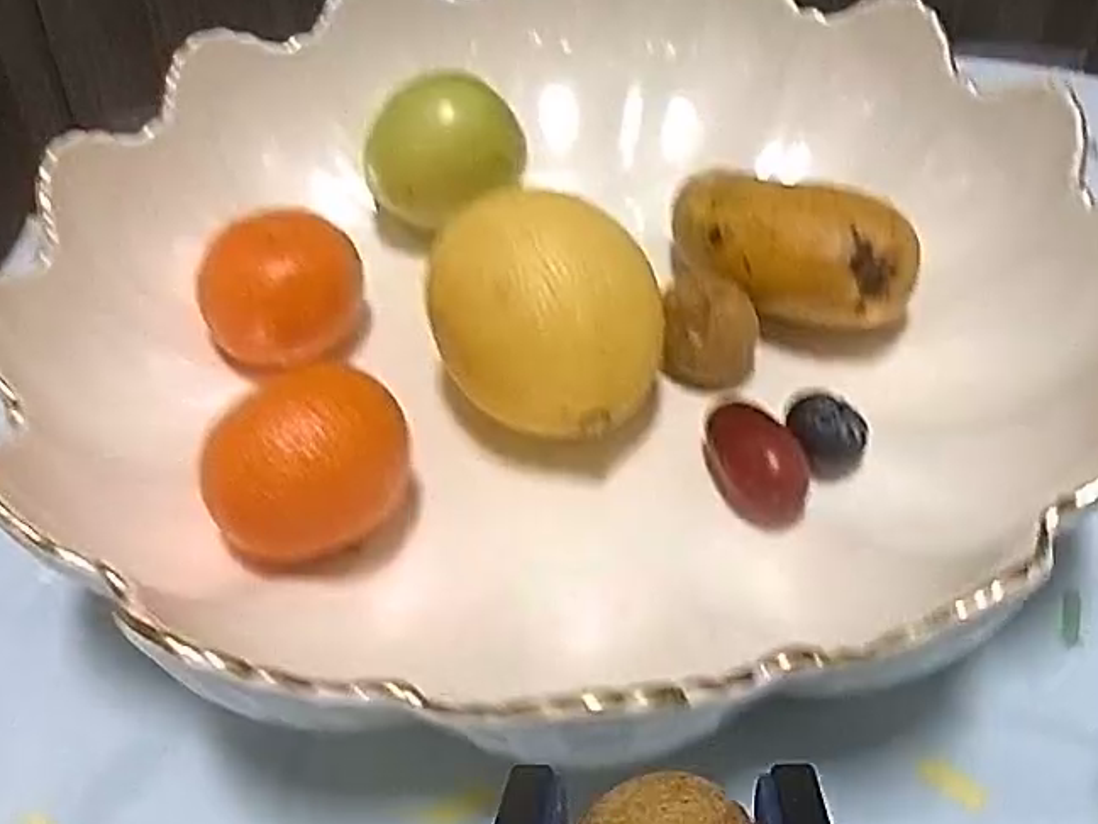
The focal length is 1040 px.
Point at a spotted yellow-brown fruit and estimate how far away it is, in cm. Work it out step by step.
Position in the image: (795, 250)
Endpoints: (674, 241), (919, 272)
Size in pixels = sqrt((919 - 674)^2 + (272 - 241)^2) = 247 px
Real size ≈ 6.5 cm
Depth = focal length * real size / size in pixels = 1040 * 6.5 / 247 = 27.4 cm
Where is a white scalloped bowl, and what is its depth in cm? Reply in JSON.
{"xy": [1029, 331], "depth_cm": 24.9}
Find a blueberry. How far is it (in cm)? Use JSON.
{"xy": [829, 433], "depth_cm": 24.1}
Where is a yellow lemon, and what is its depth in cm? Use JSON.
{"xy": [541, 334], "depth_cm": 22.1}
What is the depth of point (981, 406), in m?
0.25
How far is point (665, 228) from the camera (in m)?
0.31
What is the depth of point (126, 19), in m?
0.44
